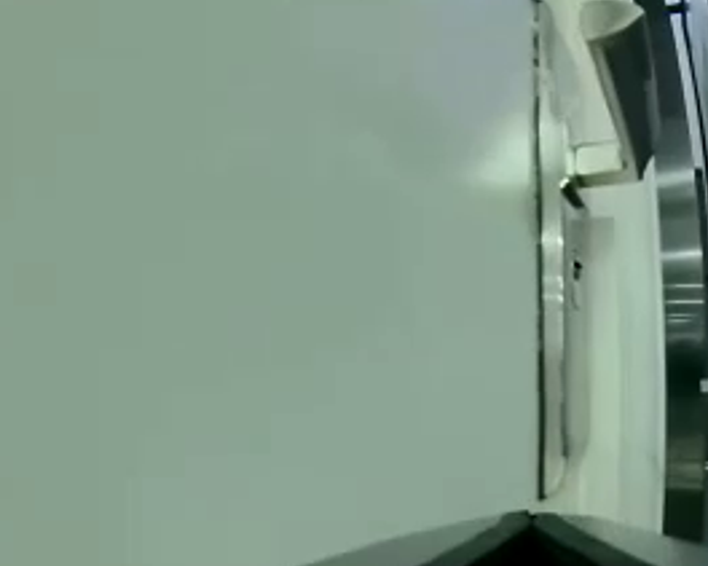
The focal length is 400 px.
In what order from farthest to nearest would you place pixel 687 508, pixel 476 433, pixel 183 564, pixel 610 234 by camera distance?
1. pixel 687 508
2. pixel 610 234
3. pixel 476 433
4. pixel 183 564

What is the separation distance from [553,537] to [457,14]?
7.91 inches

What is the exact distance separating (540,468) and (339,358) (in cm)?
15.3

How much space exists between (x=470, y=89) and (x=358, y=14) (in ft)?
0.230

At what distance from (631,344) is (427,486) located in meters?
0.221

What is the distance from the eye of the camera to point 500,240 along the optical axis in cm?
17.8

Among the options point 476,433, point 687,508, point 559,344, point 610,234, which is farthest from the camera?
point 687,508

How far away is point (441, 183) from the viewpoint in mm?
148

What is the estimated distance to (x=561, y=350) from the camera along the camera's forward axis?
7.77 inches

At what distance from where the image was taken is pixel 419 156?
0.139 metres

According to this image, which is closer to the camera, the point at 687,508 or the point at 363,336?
the point at 363,336

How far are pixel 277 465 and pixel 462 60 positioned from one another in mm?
167

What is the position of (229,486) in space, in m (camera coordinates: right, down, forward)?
(-0.027, 0.040, 0.081)

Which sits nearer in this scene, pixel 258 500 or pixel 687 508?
pixel 258 500

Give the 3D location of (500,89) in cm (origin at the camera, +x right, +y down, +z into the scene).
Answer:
(6.8, -10.1, 18.9)

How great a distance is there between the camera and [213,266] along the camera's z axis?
86mm

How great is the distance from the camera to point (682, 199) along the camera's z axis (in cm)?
43.4

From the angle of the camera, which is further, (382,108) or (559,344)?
(559,344)

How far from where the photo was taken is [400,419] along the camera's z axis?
0.122 meters

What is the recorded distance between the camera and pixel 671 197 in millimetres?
445

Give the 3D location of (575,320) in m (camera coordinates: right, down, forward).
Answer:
(0.130, 0.022, 0.216)

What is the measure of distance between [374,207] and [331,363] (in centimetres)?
4.6

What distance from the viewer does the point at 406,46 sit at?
0.135m
